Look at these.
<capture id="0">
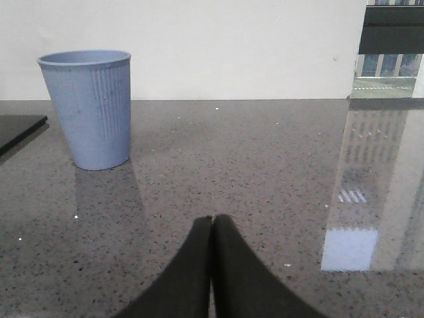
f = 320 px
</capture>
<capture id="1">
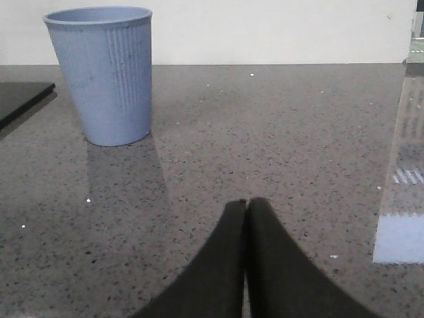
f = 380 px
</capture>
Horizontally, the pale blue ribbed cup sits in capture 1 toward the left.
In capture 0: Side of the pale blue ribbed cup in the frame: left.
